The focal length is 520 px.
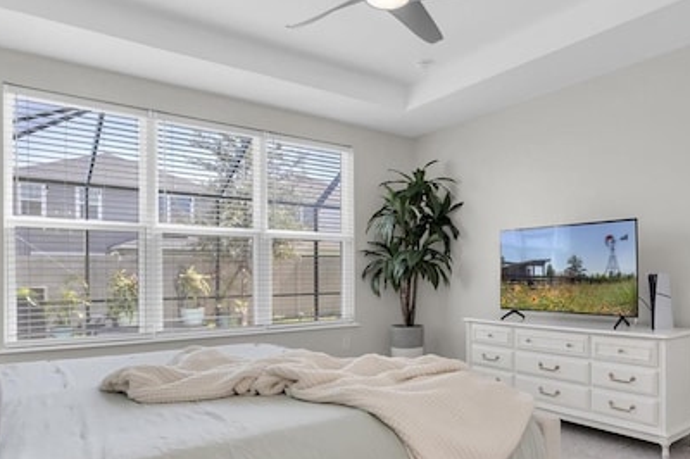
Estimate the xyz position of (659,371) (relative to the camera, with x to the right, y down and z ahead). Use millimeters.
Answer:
(1874, 844, 2838)

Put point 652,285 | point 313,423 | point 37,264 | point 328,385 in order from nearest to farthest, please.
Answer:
point 313,423 → point 328,385 → point 652,285 → point 37,264

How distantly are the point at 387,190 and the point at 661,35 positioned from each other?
2.80 metres

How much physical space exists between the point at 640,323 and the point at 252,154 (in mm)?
3421

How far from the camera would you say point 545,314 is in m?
4.06

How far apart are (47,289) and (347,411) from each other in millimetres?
3119

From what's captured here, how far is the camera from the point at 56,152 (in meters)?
3.95

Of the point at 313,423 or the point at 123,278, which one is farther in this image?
the point at 123,278

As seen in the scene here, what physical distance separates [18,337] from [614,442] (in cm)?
408

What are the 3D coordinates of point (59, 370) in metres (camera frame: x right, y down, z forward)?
(-1.24, 0.62, 2.35)

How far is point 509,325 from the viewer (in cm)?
382

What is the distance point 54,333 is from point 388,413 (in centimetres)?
319

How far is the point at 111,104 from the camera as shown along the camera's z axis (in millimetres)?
4115

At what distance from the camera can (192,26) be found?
12.4 ft

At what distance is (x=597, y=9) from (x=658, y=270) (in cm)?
177

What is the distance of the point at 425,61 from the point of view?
167 inches

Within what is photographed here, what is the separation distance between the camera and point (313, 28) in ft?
12.4

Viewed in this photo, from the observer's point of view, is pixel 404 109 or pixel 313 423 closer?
pixel 313 423

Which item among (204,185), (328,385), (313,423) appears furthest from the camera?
(204,185)

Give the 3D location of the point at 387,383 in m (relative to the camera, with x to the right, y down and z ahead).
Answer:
(0.15, 0.54, 1.74)

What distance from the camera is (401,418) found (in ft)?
4.74

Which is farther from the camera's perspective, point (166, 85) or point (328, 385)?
point (166, 85)

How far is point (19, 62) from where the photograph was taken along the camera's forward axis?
3.81 metres
